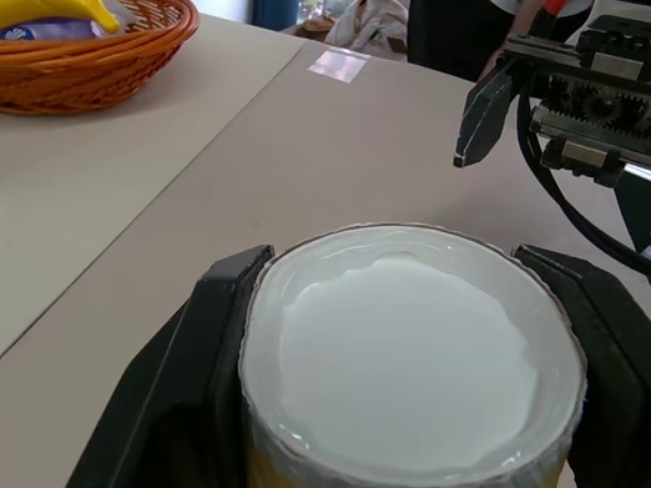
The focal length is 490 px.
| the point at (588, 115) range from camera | 200 millimeters |
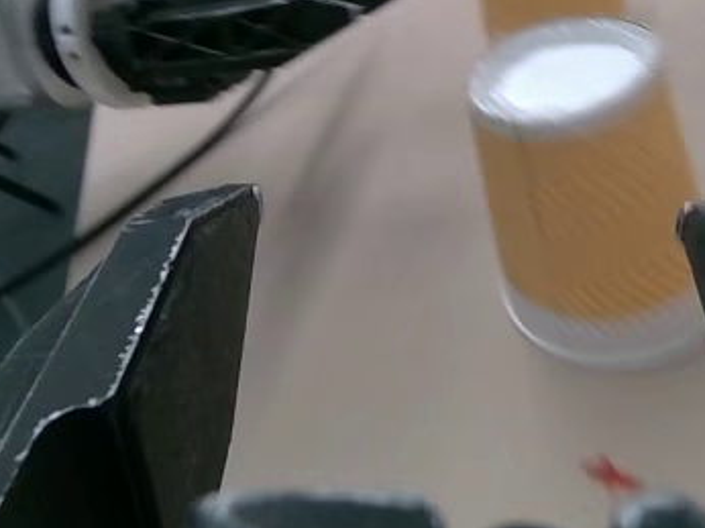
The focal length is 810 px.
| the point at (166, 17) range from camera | 283 millimeters |
